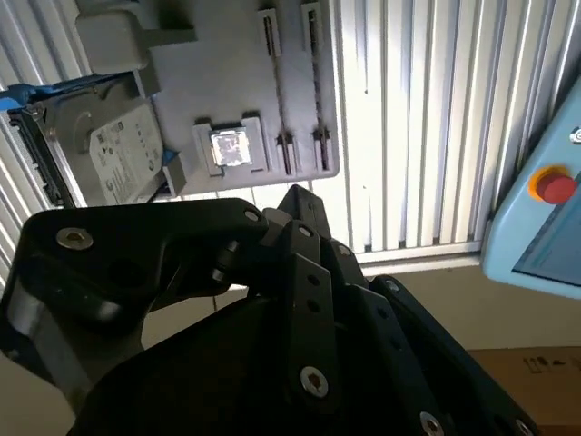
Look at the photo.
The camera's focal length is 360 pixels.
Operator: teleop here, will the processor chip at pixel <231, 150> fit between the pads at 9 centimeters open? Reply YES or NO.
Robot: YES
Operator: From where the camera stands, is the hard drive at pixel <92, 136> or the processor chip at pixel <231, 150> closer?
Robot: hard drive
